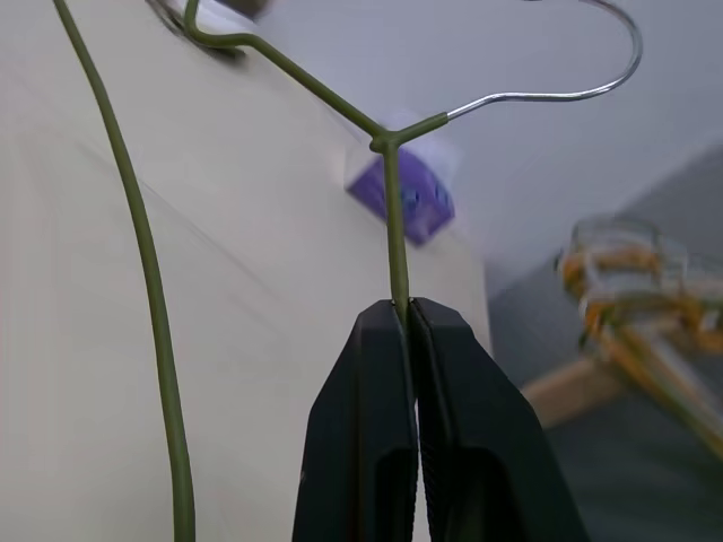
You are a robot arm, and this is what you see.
Report the depth value at the spot at (506, 412). (Unit: m)
Answer: 0.064
Report the depth value at the spot at (399, 303). (Unit: m)
Answer: 0.096
Report the depth value at the spot at (430, 498). (Unit: m)
Answer: 0.069
